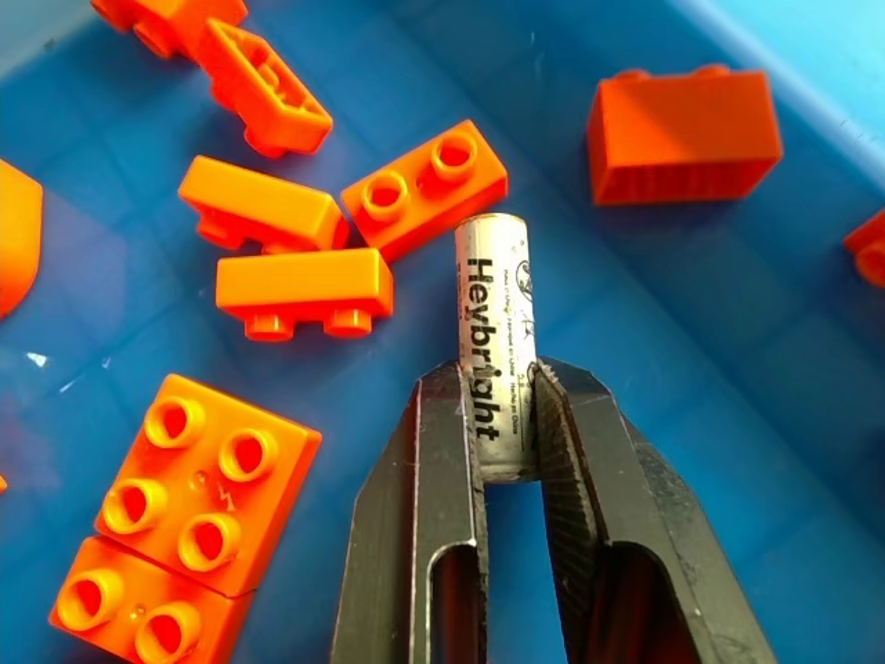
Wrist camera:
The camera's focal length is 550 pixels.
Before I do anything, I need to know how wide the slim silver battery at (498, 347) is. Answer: 0.013 meters
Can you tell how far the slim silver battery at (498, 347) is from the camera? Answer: 0.091 meters
